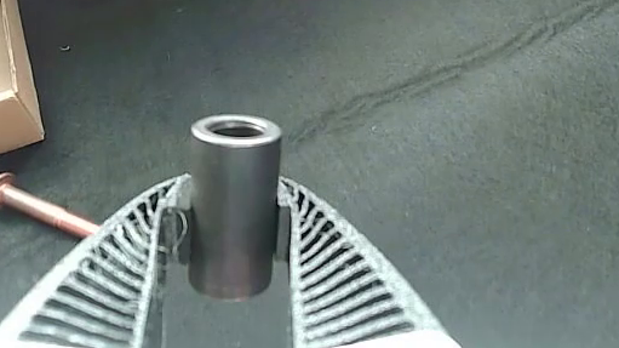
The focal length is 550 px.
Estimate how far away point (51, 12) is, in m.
0.415
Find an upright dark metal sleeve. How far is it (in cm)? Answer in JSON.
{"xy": [235, 206], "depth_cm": 11.6}
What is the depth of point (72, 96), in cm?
35.5
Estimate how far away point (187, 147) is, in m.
0.317
